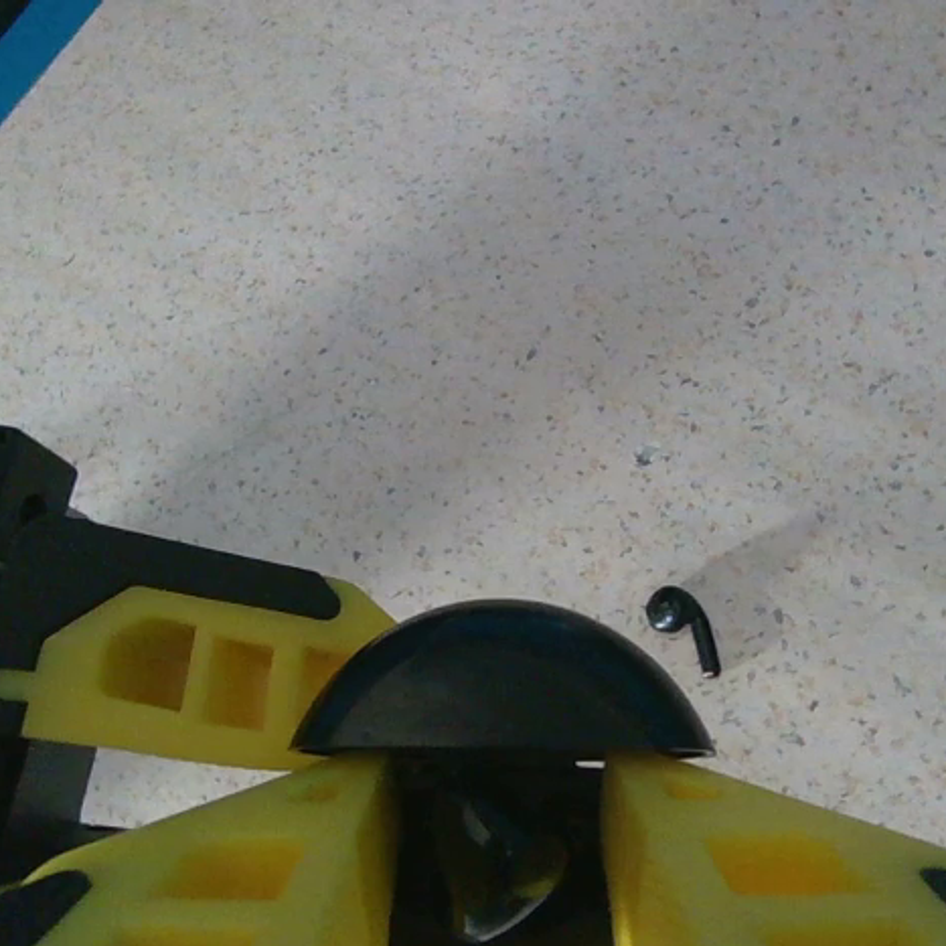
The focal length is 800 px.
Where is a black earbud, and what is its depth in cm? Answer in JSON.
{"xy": [673, 608], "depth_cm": 25.8}
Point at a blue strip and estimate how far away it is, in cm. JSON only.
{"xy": [33, 51], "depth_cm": 51.6}
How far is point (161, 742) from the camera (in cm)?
9.3
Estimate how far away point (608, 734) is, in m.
0.081
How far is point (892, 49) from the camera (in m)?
0.315
